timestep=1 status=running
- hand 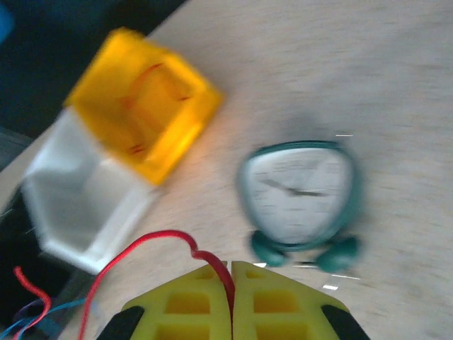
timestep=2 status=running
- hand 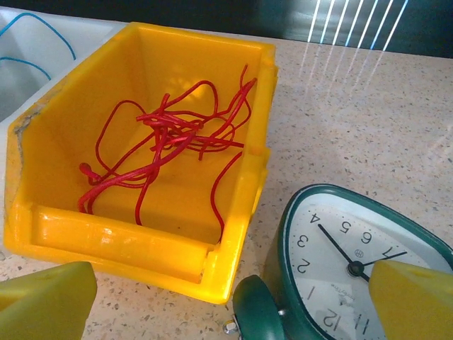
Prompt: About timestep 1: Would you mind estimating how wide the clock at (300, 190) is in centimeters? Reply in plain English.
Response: I'd estimate 9.4 cm.

